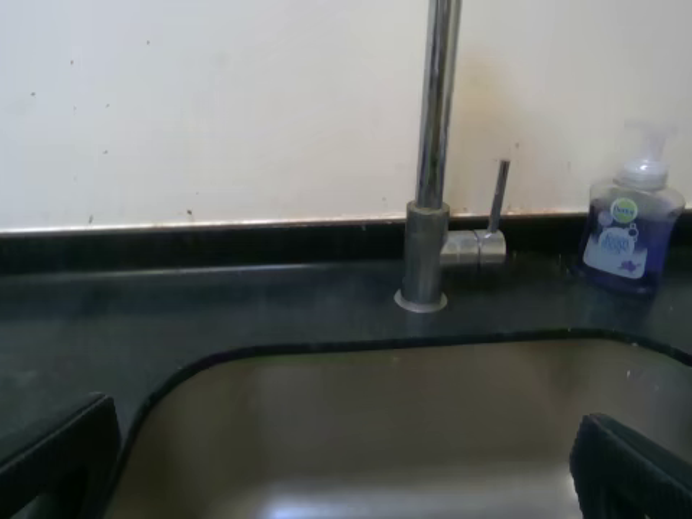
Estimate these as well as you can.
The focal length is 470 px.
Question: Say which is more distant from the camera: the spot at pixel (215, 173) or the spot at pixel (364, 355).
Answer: spot at pixel (215, 173)

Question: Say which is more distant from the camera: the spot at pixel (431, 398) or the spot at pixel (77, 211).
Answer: spot at pixel (77, 211)

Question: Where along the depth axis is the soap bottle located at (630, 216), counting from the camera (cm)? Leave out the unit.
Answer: 44.7

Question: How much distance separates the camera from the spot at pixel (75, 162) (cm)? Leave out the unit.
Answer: 44.9

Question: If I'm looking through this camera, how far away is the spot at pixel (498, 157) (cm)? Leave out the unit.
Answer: 49.5

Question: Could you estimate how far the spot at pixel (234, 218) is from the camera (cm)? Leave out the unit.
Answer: 48.8

